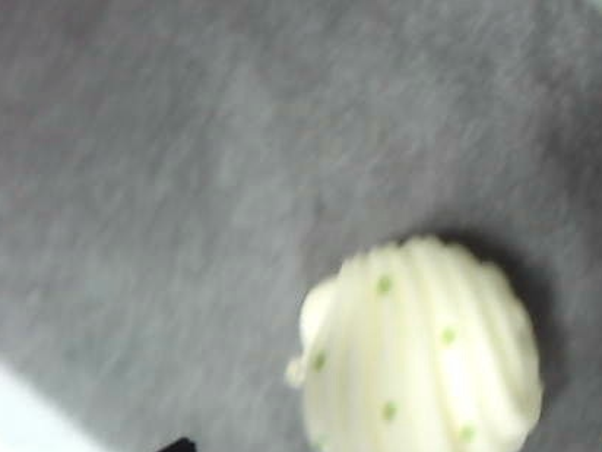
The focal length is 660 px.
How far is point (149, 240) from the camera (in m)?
0.164
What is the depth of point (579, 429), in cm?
15.7
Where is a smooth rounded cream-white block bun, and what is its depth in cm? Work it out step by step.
Pixel: (415, 367)
Endpoints: (310, 439), (521, 307)
Size in the image = sqrt((521 - 310)**2 + (439 - 307)**2) = 249 px
Physical size ~ 5.4 cm
Distance from the camera = focal length * physical size / size in the image = 660 * 5.4 / 249 = 14.3 cm
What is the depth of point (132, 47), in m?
0.161
